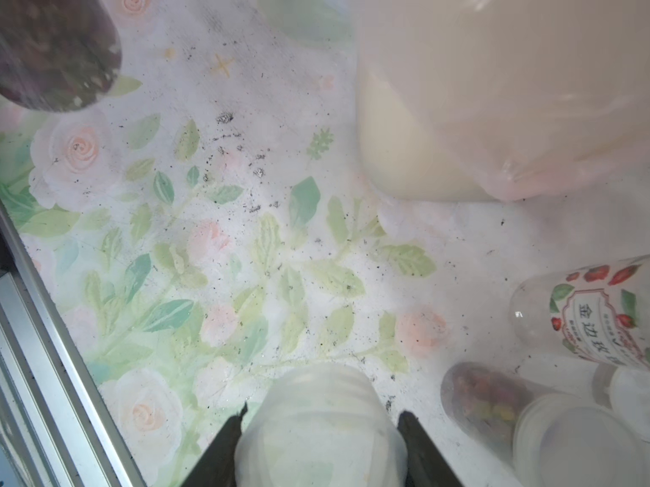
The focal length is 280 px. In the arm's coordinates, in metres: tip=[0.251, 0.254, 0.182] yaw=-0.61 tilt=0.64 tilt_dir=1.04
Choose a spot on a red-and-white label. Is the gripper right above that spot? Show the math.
Red-and-white label: at (622, 316)
Spot straight below the gripper: (318, 427)
Offset right in the picture ≈ 0.164 m
Offset up in the picture ≈ 0.036 m
Picture right, in the arm's axes = (cos(yaw), sin(yaw)) = (cos(-0.61), sin(-0.61)) = (0.820, -0.573)
Picture up, in the arm's axes = (-sin(yaw), cos(yaw)) = (0.573, 0.820)
Move = offset right × picture right + offset up × picture up = 0.164 × (0.820, -0.573) + 0.036 × (0.573, 0.820) = (0.155, -0.064) m
Goal = tip + move = (0.251, 0.254) + (0.155, -0.064) = (0.406, 0.190) m
Distance to move = √(0.155² + (-0.064)²) = 0.168 m
Lined up (within 0.02 m)? 0.168 ≥ 0.02, so no
